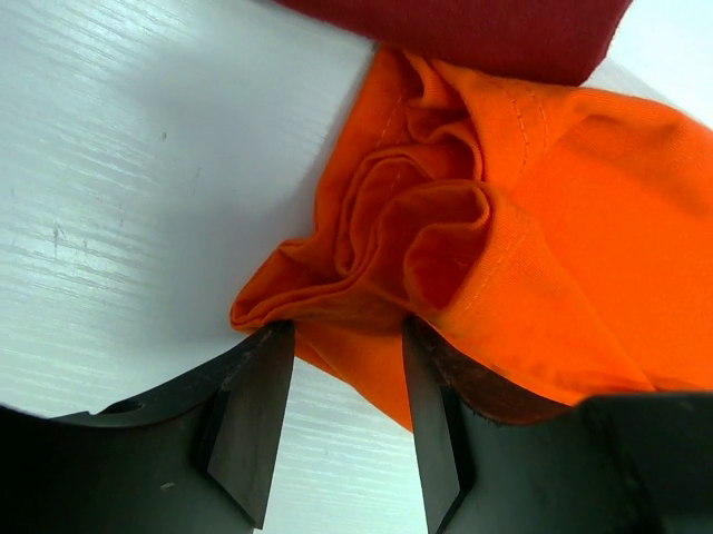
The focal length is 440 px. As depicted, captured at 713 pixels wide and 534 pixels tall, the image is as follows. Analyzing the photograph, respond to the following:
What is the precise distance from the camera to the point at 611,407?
0.03m

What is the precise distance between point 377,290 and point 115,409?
7.7 centimetres

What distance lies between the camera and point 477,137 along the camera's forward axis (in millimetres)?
118

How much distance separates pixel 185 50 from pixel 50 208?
0.06 metres

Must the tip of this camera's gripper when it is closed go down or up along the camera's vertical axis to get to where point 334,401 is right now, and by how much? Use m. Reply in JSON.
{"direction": "down", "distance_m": 0.033}

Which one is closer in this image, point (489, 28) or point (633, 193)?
point (489, 28)

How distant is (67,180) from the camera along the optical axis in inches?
4.52

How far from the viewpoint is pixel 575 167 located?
0.510 ft

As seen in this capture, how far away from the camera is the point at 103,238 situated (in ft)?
0.40

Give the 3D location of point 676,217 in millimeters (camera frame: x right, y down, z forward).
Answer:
(130, -23, 177)

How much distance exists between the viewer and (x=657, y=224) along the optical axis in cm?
17.6

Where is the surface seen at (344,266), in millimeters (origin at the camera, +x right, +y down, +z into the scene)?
(-5, -2, 135)

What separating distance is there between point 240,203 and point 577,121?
10.4 centimetres

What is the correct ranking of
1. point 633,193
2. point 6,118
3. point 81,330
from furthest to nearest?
point 633,193 > point 81,330 > point 6,118

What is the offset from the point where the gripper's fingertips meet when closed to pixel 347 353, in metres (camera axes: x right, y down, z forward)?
(0.001, 0.012, 0.004)

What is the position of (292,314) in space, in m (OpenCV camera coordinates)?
(-0.021, 0.013, 0.137)

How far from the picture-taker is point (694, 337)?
0.21 metres

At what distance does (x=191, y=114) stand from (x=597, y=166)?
5.44 inches

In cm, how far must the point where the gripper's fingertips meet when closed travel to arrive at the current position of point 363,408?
4.6

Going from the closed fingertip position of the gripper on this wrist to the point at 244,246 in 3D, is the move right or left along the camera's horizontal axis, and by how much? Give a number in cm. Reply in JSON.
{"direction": "left", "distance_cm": 3.0}

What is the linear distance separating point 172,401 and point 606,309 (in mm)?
176

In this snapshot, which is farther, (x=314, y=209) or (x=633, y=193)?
(x=633, y=193)

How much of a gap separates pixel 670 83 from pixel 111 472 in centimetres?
20.4

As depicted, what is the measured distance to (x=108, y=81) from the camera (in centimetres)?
11.0

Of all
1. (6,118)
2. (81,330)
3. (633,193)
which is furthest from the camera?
(633,193)

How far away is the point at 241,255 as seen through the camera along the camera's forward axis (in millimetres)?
136

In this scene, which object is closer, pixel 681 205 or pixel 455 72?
pixel 455 72
